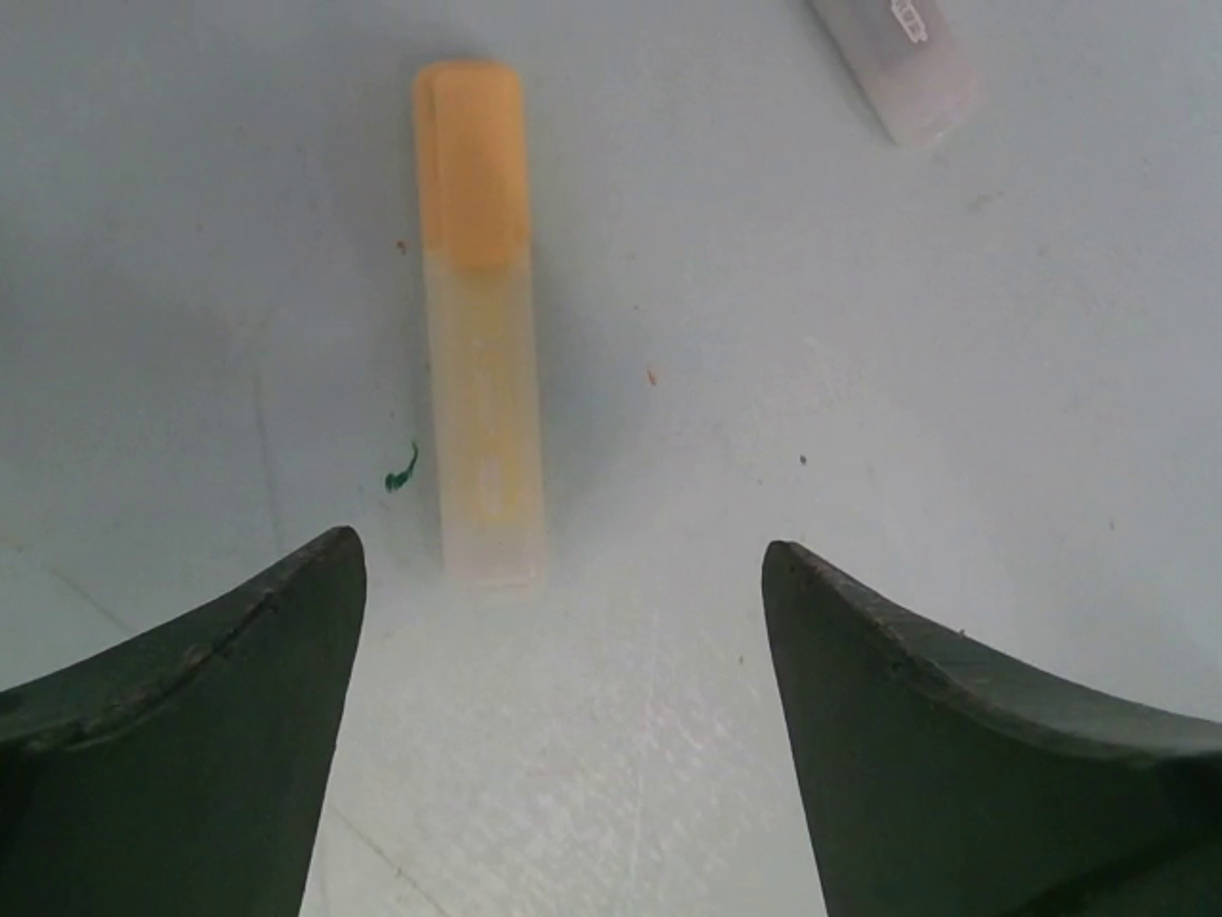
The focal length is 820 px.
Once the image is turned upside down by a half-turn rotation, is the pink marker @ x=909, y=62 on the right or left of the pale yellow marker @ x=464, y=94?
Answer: left
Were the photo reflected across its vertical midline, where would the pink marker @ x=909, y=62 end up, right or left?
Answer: left
